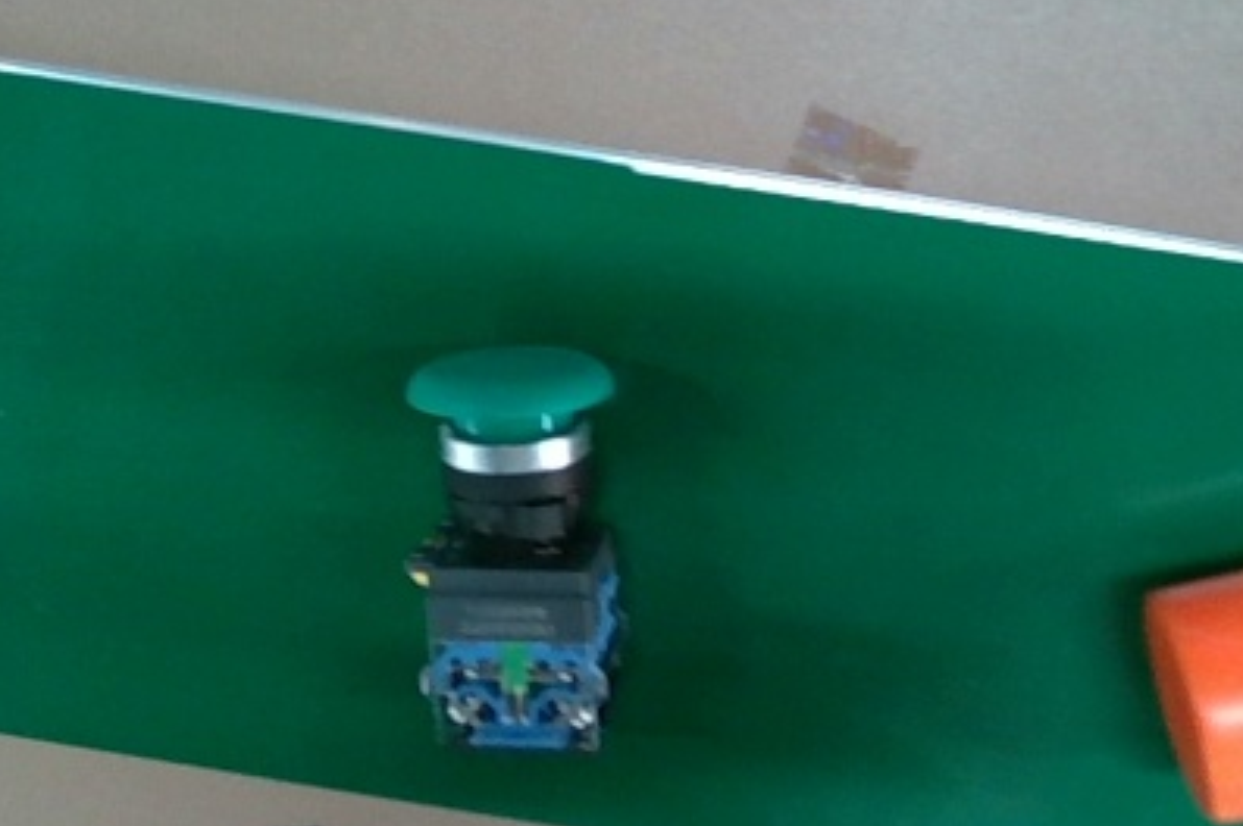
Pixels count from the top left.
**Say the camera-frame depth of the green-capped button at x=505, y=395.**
23.1 cm

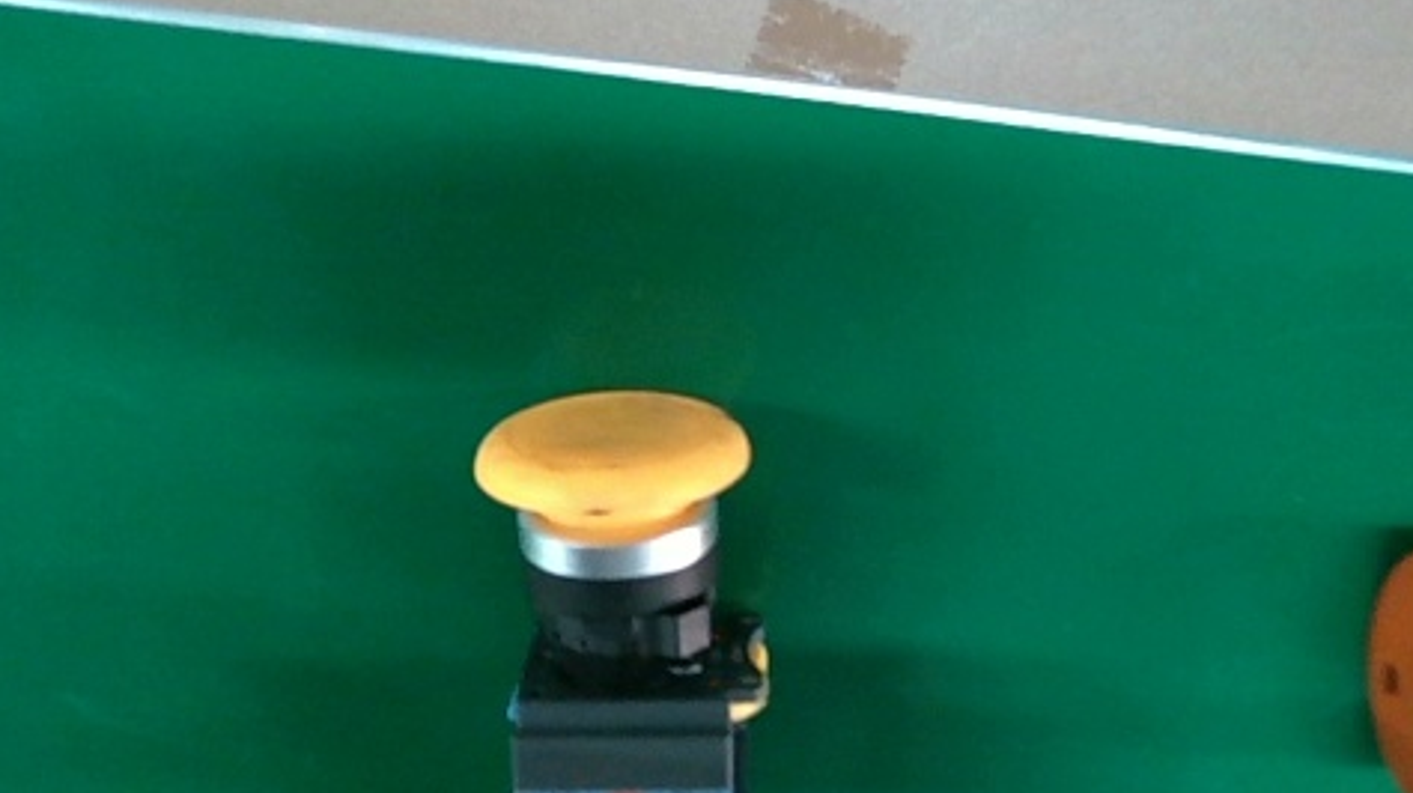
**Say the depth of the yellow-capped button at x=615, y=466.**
16.1 cm

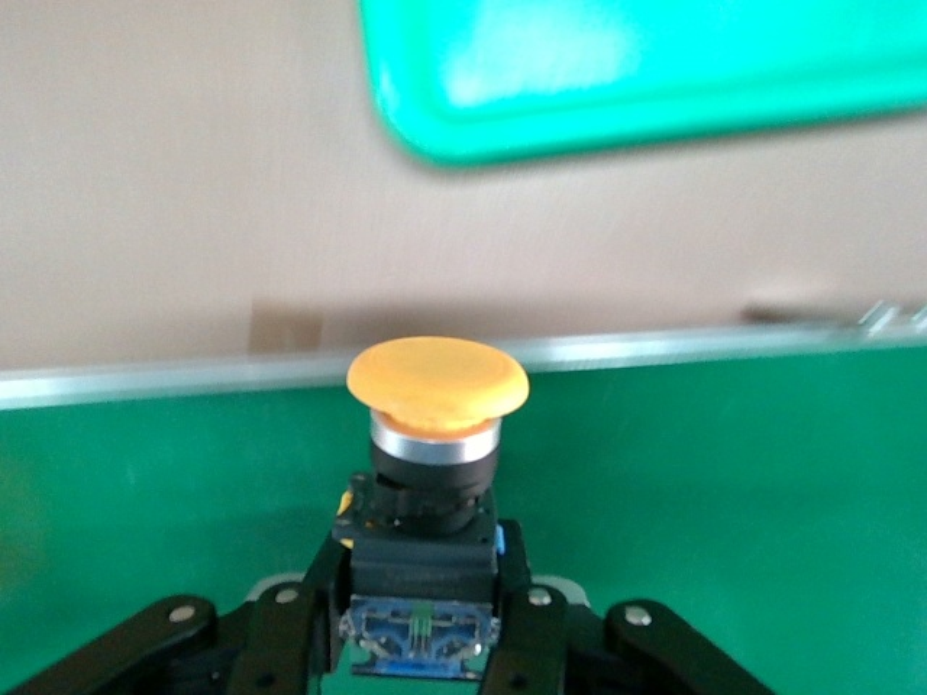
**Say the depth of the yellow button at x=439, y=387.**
12.3 cm

